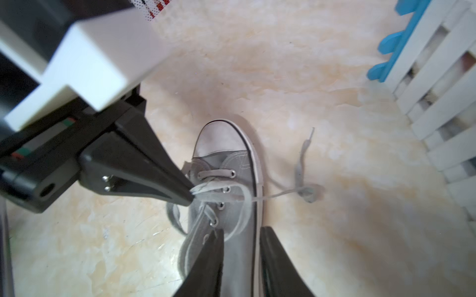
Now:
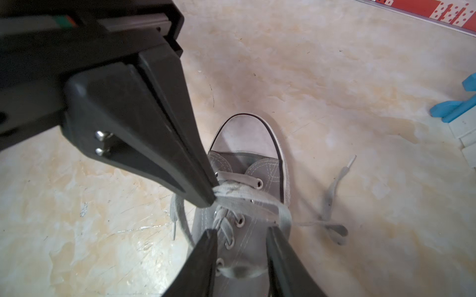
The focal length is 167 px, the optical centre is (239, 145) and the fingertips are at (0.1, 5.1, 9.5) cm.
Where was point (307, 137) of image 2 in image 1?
[272, 125]
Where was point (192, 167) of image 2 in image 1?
[170, 180]
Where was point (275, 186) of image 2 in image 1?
[246, 172]
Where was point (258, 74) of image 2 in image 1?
[225, 82]
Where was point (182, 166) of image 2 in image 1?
[163, 182]
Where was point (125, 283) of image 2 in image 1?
[150, 279]
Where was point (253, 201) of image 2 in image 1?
[222, 190]
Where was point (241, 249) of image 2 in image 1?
[225, 224]
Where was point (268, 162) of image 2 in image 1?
[238, 155]
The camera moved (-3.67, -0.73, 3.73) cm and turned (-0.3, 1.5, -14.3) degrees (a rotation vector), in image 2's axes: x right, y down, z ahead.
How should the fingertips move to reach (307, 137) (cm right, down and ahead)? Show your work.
Match in image 1: (272, 125)
Lens distortion: small
With the camera's turn undone = (272, 125) rotated by (0.3, -1.5, 14.3) degrees = (272, 132)
Disparity in x = 272 - 307 = -35 px
Pixels from centre = 272 - 239 = 33 px
Depth = (focal length * move right - pixels from centre * move ahead) / disparity = (167 * (-3.67) - 33 * 3.73) / (-35) = (-612.89 - 123.09) / (-35) = -735.98 / (-35) = 21.0 cm
Right of the camera = (x - centre x) * depth / focal length = (307 - 239) * 21.0 / 167 = 8.6 cm
Down from the camera = (y - centre y) * depth / focal length = (137 - 145) * 21.0 / 167 = -1.0 cm
From the fingertips = (right, down, depth) - fingertips = (8.6, -1.0, 21.0) - (0.1, 5.1, 9.5) = (8.5, -6.1, 11.5) cm
Would the fingertips close on that exact spot? no
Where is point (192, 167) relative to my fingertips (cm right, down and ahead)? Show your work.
Match in image 1: (170, 180)
Lens distortion: small
With the camera's turn undone = (170, 180) rotated by (0.3, -1.5, 14.3) degrees = (158, 161)
Disparity in x = 158 - 192 = -34 px
Pixels from centre = 158 - 239 = -81 px
Depth = (focal length * move right - pixels from centre * move ahead) / disparity = (167 * (-3.67) - (-81) * 3.73) / (-34) = (-612.89 - (-302.13)) / (-34) = -310.76 / (-34) = 9.1 cm
Right of the camera = (x - centre x) * depth / focal length = (192 - 239) * 9.1 / 167 = -2.6 cm
Down from the camera = (y - centre y) * depth / focal length = (167 - 145) * 9.1 / 167 = 1.2 cm
From the fingertips = (right, down, depth) - fingertips = (-2.6, 1.2, 9.1) - (0.1, 5.1, 9.5) = (-2.7, -3.9, -0.4) cm
Would the fingertips close on that exact spot? no
